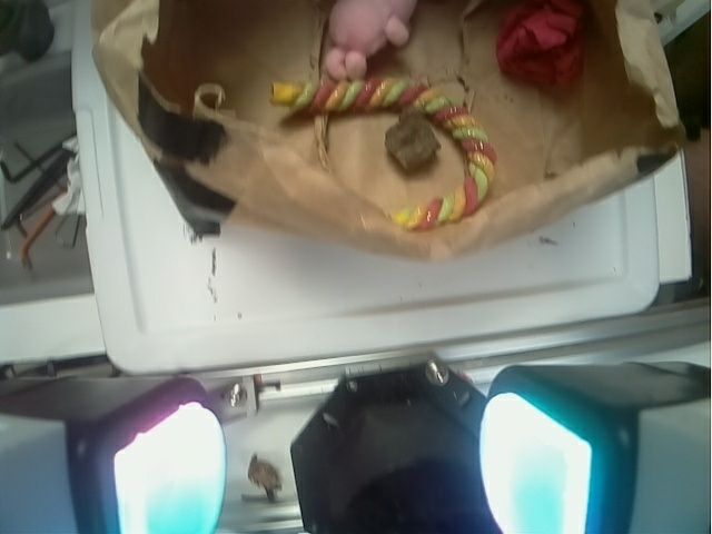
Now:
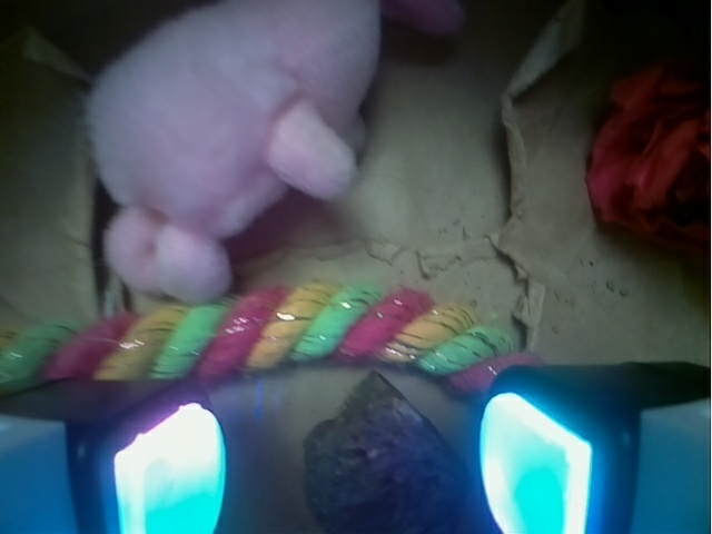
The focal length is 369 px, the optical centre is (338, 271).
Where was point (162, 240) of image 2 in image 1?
[348, 57]
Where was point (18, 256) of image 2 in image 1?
[288, 65]
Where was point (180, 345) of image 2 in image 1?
[350, 91]
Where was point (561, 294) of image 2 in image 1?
[482, 96]
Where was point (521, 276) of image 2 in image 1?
[466, 86]
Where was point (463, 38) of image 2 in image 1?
out of view
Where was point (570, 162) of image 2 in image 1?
[489, 44]
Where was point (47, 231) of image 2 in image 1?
[299, 57]
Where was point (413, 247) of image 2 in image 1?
[426, 74]
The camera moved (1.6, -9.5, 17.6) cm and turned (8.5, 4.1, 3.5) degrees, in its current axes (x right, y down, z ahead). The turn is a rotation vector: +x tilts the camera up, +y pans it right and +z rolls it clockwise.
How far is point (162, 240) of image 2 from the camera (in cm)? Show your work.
Match in image 1: (348, 57)
Lens distortion: small
Without the rotation = (348, 57) rotated by (-8.5, -4.1, -3.5) degrees = (311, 125)
Disparity in x = 311 - 162 = 149 px
Pixels from centre = 311 - 338 = -27 px
Depth = (focal length * move right - pixels from centre * move ahead) / disparity = (369 * 1.6 - (-27) * 17.6) / 149 = (590.4 - (-475.2)) / 149 = 1065.6 / 149 = 7.2 cm
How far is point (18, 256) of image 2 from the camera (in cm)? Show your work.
Match in image 1: (288, 65)
Lens distortion: too large to triangulate
Depth: about 8.0 cm
